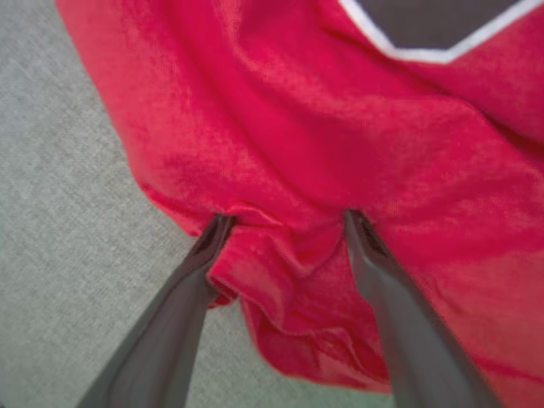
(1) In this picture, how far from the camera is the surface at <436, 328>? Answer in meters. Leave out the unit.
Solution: 0.059
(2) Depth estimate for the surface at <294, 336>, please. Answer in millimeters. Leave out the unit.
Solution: 94
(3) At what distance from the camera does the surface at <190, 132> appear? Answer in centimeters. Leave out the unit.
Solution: 8.4
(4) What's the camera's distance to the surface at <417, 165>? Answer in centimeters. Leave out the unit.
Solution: 8.0
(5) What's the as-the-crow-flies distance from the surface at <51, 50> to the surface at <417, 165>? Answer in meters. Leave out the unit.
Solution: 0.121
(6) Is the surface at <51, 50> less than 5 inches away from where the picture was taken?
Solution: yes
